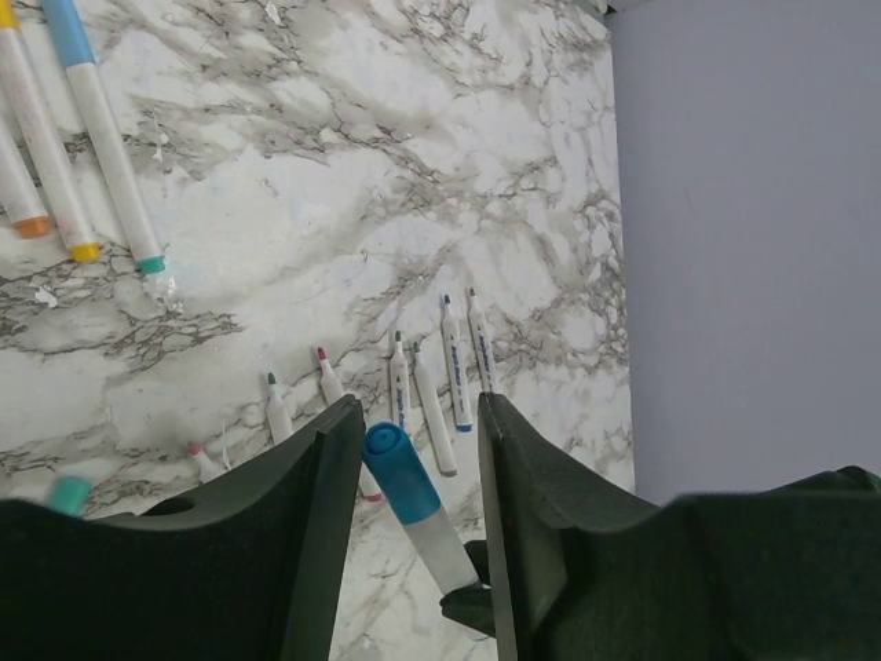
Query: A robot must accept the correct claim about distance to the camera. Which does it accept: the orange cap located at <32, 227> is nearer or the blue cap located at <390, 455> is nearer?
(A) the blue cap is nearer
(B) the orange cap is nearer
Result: (A)
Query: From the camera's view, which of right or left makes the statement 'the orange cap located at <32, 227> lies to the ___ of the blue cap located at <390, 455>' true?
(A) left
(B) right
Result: (A)
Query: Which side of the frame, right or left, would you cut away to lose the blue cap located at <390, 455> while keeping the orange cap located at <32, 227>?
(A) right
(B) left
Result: (A)
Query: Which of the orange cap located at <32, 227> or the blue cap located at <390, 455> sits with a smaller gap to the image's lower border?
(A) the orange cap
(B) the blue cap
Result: (B)
